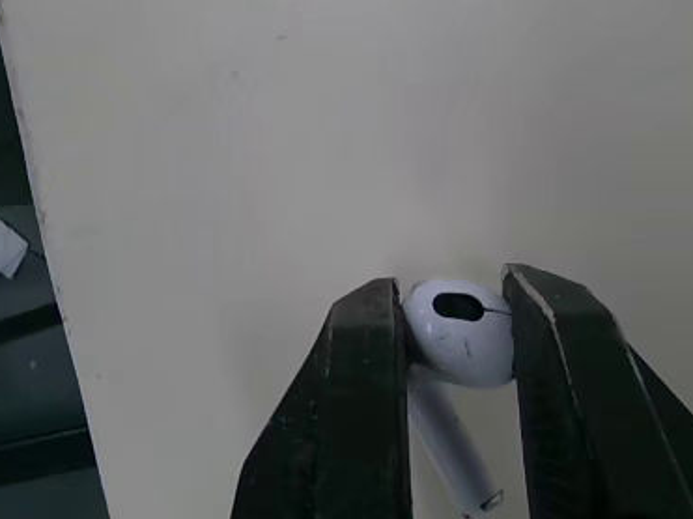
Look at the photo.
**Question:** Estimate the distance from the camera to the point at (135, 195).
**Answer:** Approx. 120 mm.

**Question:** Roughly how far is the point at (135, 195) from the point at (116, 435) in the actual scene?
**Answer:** Approx. 41 mm.

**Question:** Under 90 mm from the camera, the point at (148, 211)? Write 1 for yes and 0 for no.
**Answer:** 0

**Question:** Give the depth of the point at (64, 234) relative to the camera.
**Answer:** Approx. 123 mm.

